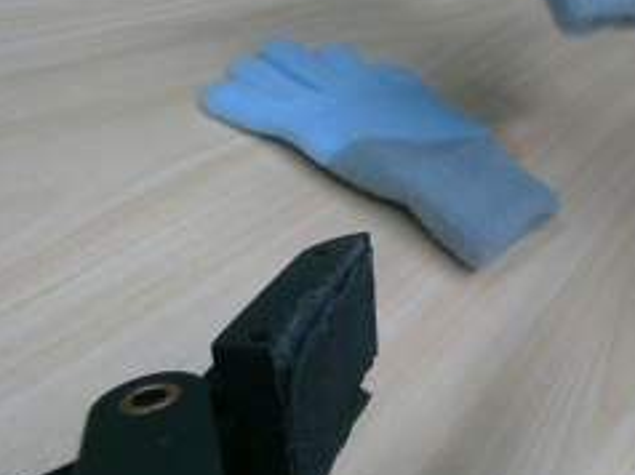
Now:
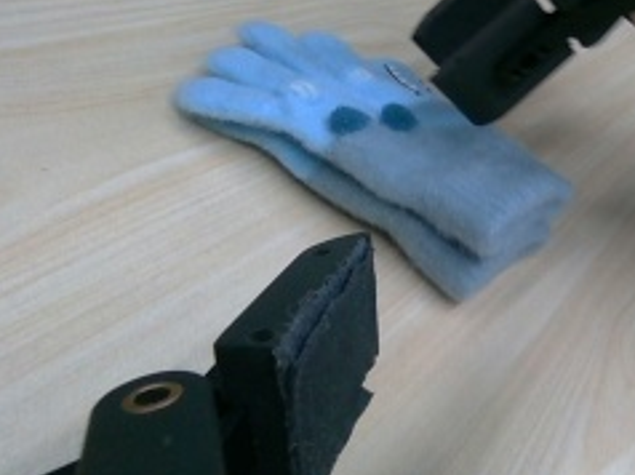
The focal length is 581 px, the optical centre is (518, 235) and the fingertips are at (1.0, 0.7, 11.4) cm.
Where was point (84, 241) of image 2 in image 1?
[129, 232]
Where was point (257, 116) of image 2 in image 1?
[278, 113]
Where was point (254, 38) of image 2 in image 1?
[272, 54]
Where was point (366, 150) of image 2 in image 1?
[380, 155]
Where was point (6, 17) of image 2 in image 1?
[44, 37]
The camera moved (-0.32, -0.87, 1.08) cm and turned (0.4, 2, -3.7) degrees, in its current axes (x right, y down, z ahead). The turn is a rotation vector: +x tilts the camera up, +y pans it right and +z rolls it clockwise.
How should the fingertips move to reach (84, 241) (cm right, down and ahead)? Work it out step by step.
In image 1: (129, 232)
Lens distortion: small
With the camera's turn undone = (129, 232) rotated by (-0.4, -2, 3.7) degrees = (100, 210)
Shift in y = 210 − 241 = -31 px
Pixels from centre = 210 − 235 = -25 px
Depth = (focal length × move down − pixels from centre × move ahead) / shift = (581 × (-0.87) − (-25) × 1.08) / (-31) = (-505.47 − (-27)) / (-31) = -478.47 / (-31) = 15.4 cm
Right of the camera = (x − centre x) × depth / focal length = (84 − 518) × 15.4 / 581 = -11.5 cm
Down from the camera = (y − centre y) × depth / focal length = (241 − 235) × 15.4 / 581 = 0.2 cm
Offset = (right, down, depth) − fingertips = (-11.5, 0.2, 15.4) − (1.0, 0.7, 11.4) = (-12.5, -0.5, 4.0) cm
Between the fingers? no
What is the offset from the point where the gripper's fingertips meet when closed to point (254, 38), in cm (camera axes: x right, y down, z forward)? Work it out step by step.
In image 1: (272, 54)
Lens distortion: small
With the camera's turn undone = (272, 54) rotated by (-0.4, -2, 3.7) degrees = (261, 39)
Shift in x = 261 − 254 = 7 px, too small to triangulate
Depth ≈ 22.2 cm
Right of the camera = (x − centre x) × depth / focal length = (254 − 518) × 22.2 / 581 = -10.1 cm
Down from the camera = (y − centre y) × depth / focal length = (38 − 235) × 22.2 / 581 = -7.5 cm
Offset = (right, down, depth) − fingertips = (-10.1, -7.5, 22.2) − (1.0, 0.7, 11.4) = (-11.1, -8.2, 10.8) cm
Between the fingers? no
